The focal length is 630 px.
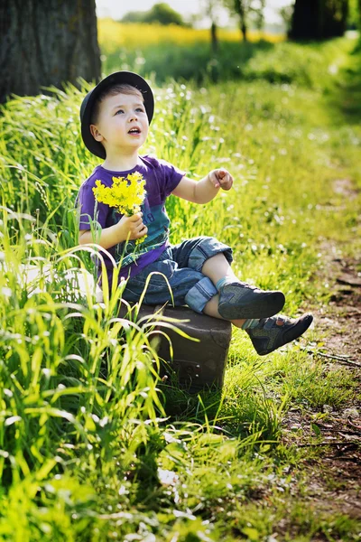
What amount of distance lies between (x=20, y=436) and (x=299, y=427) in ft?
4.00

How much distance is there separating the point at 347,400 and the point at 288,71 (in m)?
13.4

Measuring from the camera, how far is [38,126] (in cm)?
441

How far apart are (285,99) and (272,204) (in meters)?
6.84

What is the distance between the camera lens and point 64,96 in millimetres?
5141

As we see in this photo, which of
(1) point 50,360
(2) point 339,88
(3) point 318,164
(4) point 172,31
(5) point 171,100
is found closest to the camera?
(1) point 50,360

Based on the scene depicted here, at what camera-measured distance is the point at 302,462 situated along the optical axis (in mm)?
2412

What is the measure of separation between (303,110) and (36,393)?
10.5 m

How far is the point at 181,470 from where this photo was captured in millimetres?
2174

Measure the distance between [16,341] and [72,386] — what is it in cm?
35

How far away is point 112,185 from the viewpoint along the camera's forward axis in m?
2.85

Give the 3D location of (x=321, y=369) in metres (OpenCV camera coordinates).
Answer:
(0.70, 0.49, 3.13)

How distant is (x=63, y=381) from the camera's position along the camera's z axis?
2.40m

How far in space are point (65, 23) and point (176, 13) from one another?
133ft

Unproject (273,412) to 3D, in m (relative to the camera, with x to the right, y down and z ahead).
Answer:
(0.39, 0.60, 2.66)

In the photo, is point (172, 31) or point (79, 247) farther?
point (172, 31)

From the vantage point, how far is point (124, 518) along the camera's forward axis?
6.28 feet

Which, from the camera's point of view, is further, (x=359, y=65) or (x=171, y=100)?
(x=359, y=65)

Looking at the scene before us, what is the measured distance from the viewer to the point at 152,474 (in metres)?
2.15

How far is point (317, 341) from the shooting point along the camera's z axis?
11.6 ft

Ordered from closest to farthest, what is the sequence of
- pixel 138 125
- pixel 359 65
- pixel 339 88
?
1. pixel 138 125
2. pixel 339 88
3. pixel 359 65

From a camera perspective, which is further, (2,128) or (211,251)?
(2,128)

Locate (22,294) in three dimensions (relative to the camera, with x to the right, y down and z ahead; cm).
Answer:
(-60, 9, 238)
